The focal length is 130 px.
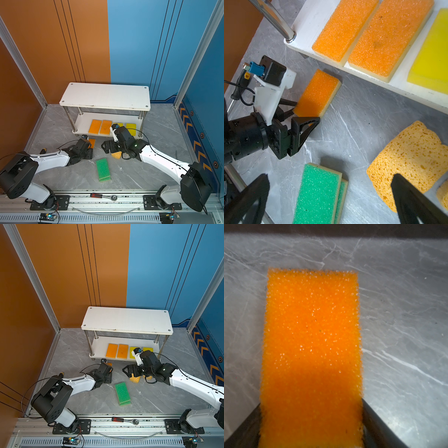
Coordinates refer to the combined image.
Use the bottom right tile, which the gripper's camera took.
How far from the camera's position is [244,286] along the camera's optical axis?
97 millimetres

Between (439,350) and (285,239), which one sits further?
(439,350)

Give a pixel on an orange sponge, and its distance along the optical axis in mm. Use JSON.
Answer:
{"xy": [311, 332], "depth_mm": 88}

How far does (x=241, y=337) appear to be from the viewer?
92 mm

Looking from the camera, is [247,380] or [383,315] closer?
[247,380]

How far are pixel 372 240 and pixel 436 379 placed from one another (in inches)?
5.22

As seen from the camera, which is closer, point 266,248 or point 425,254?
point 266,248

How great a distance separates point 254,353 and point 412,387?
0.135 m

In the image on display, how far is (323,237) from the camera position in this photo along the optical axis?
12.0cm

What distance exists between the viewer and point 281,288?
0.305ft

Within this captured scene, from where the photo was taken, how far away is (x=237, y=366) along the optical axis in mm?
89

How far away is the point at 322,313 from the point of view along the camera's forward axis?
0.094 metres

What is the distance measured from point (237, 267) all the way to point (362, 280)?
11.4 centimetres

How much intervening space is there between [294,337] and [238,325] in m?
0.053

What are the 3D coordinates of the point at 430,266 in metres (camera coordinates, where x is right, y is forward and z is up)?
(0.090, 0.141, 0.064)

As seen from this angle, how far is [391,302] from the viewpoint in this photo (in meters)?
0.127

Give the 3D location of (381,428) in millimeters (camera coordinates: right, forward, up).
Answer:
(23, 71, -45)

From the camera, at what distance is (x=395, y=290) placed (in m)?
0.129
